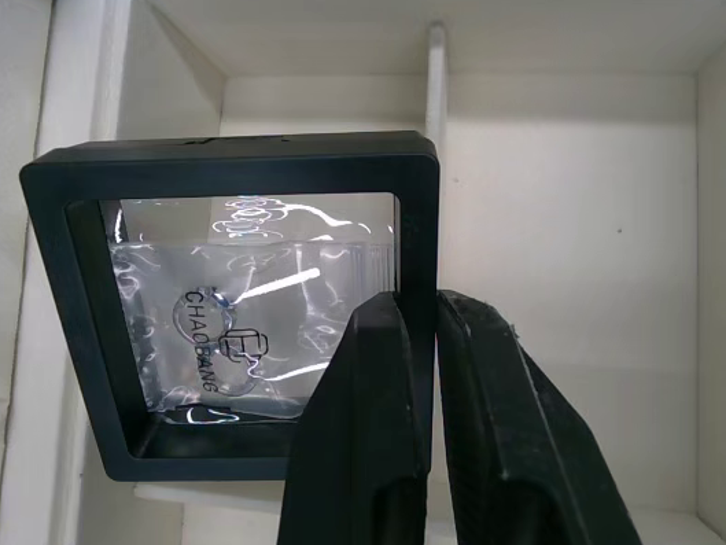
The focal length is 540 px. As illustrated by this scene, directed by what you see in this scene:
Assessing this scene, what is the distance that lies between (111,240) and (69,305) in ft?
0.05

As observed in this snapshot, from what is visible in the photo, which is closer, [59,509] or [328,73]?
[59,509]

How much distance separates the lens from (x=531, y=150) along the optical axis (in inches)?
6.76

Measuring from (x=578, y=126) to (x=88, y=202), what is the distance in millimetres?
141

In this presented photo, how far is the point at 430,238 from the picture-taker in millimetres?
96

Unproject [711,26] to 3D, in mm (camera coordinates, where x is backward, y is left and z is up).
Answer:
(-132, -88, 62)

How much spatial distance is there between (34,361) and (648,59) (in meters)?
0.18

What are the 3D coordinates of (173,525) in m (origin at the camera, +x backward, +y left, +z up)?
(-0.169, 0.059, -0.078)

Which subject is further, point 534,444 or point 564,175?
point 564,175

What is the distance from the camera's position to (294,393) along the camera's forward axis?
0.12 meters

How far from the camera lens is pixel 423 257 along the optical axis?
0.319 feet

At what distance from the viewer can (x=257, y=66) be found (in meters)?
0.17

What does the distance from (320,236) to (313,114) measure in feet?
0.29

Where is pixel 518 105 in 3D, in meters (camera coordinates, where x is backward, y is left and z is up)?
(-0.170, -0.050, 0.054)

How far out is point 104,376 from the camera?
0.372 feet

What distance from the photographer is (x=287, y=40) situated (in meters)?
0.15

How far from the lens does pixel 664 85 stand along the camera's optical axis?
0.536ft

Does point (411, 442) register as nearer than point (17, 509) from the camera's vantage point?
Yes

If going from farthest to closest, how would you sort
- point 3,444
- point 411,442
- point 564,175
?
point 564,175 → point 3,444 → point 411,442

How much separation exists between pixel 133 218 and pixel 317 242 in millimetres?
39

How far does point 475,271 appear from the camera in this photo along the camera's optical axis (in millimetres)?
175

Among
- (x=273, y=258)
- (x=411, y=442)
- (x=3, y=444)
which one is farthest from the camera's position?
(x=3, y=444)

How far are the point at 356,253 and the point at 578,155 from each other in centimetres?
10.0
